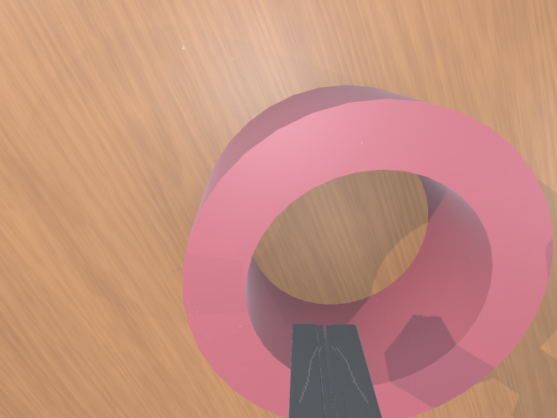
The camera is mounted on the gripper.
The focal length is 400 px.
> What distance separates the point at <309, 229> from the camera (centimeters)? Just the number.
16.8
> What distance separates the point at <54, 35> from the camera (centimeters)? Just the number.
13.6
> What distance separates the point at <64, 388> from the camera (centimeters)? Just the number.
18.9
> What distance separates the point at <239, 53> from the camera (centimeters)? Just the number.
14.2
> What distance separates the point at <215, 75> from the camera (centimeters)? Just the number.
14.4
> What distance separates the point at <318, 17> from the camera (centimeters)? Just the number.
13.9
